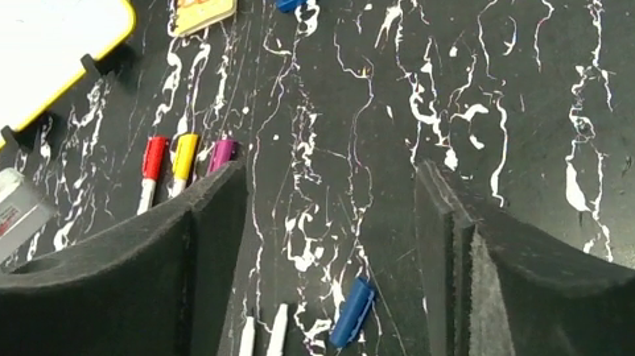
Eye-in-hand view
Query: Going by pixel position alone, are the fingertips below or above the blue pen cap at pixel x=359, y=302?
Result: above
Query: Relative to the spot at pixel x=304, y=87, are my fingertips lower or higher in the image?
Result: lower
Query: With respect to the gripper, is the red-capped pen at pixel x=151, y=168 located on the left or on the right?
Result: left
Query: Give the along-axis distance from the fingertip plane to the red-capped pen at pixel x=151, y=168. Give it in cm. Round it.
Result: 18
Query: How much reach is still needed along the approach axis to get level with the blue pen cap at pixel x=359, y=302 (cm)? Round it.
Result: 3
